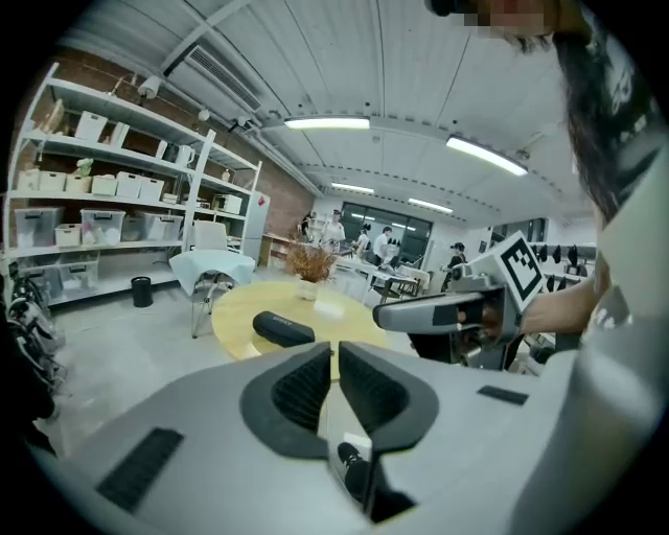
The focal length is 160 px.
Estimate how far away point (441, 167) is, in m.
2.435
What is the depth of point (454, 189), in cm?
304.2
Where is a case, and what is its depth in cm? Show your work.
Pixel: (282, 328)
Edge pixels: (278, 344), (288, 318)
Apparent span = sqrt((288 - 278)^2 + (344 - 318)^2) = 28 px
True span: about 6.1 cm
Distance = focal length * true span / apparent span = 160 * 6.1 / 28 = 34.9 cm
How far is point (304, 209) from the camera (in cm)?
538.3
